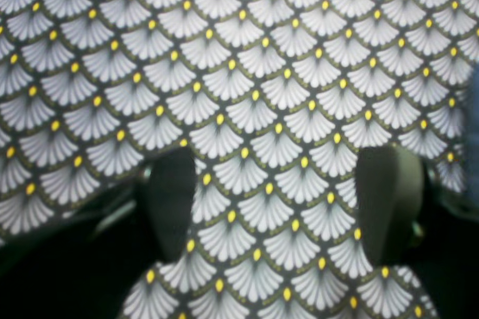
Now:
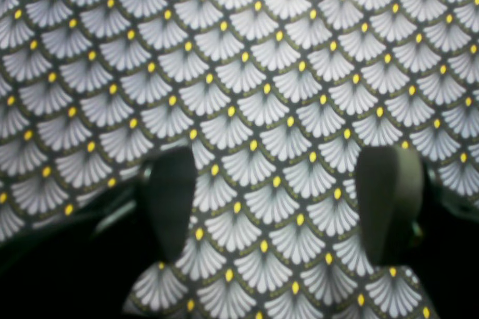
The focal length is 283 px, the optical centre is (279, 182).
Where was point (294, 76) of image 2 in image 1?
[281, 83]
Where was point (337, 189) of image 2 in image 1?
[330, 193]
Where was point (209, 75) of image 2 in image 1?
[196, 83]
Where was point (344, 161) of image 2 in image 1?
[335, 165]
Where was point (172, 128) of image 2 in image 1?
[160, 139]
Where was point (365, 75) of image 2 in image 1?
[351, 79]
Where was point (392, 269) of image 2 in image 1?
[384, 271]
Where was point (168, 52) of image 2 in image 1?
[154, 62]
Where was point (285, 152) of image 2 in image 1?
[275, 158]
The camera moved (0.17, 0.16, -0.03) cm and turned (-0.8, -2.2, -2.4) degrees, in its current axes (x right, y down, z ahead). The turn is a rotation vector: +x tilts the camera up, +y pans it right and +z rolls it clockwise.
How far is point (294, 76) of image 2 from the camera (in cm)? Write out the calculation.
Match in image 1: (281, 83)
Lens distortion: small
With the camera's turn undone = (281, 83) rotated by (0.8, 2.2, 2.4) degrees = (296, 79)
Shift in y = 79 - 76 = 3 px, too small to triangulate
Depth ≈ 19.0 cm
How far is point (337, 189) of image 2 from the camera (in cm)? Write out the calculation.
Match in image 1: (330, 193)
Lens distortion: small
With the camera's turn undone = (330, 193) rotated by (0.8, 2.2, 2.4) degrees = (341, 191)
Shift in x = 341 - 337 = 4 px, too small to triangulate
Depth ≈ 17.8 cm
